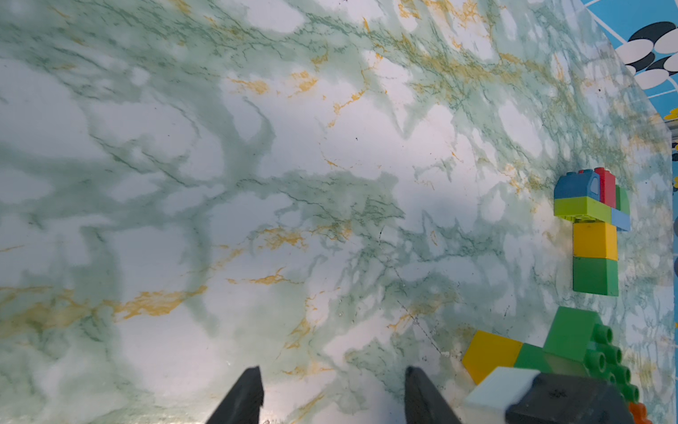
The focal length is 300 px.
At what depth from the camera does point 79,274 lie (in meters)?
0.12

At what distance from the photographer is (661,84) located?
0.60m

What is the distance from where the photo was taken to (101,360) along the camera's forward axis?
12.7 centimetres

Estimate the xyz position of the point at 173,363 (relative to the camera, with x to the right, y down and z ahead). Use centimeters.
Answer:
(-8.0, 6.9, 14.2)

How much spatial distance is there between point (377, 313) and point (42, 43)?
0.22 metres

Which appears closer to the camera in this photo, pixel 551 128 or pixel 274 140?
pixel 274 140

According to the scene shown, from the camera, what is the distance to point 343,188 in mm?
202

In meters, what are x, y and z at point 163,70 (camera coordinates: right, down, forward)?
(-0.089, -0.067, 0.148)

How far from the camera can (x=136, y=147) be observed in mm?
139

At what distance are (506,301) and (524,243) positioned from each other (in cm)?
6.4

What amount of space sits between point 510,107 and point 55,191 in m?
0.37

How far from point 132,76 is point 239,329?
0.13 metres

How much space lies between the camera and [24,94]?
0.12 meters

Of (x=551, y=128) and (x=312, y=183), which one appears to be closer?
(x=312, y=183)

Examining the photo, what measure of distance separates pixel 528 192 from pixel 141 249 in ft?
1.16

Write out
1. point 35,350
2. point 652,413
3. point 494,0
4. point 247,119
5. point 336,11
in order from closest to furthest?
point 35,350, point 247,119, point 336,11, point 494,0, point 652,413

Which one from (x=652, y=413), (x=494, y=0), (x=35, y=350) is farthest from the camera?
(x=652, y=413)

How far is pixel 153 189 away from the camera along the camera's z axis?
142 millimetres

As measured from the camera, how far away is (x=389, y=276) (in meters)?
0.22

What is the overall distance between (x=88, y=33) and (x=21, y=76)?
32mm

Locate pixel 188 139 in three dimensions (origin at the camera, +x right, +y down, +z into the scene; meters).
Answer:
(-0.078, -0.035, 0.152)

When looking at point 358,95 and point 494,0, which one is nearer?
point 358,95

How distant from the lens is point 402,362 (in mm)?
218
